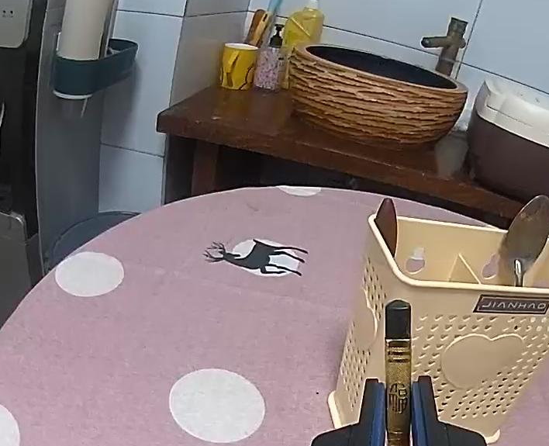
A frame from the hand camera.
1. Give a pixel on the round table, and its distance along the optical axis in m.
<126, 356>, 0.358 m
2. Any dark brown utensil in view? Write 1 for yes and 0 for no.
1
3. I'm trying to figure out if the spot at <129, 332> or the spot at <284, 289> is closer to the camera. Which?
spot at <129, 332>
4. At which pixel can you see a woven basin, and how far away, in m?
<378, 91>, 0.820 m
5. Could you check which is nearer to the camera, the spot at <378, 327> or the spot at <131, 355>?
spot at <378, 327>
